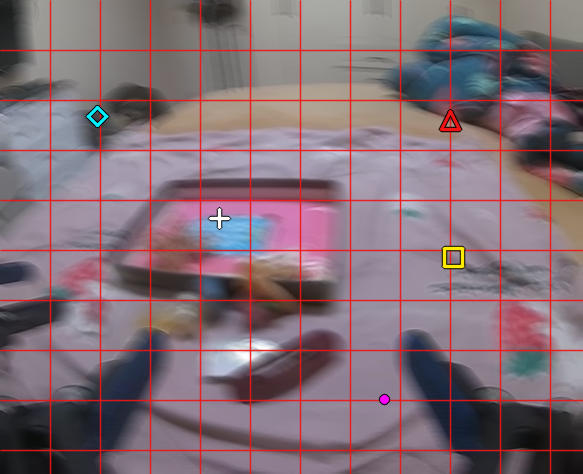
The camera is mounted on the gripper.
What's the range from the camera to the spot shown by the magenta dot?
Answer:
21.8 cm.
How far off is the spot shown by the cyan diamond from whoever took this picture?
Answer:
153.3 cm.
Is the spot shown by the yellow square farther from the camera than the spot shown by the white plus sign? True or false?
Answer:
False.
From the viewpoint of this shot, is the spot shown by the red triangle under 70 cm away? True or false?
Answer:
False.
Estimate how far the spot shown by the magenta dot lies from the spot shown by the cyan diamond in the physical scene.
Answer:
211.9 cm.
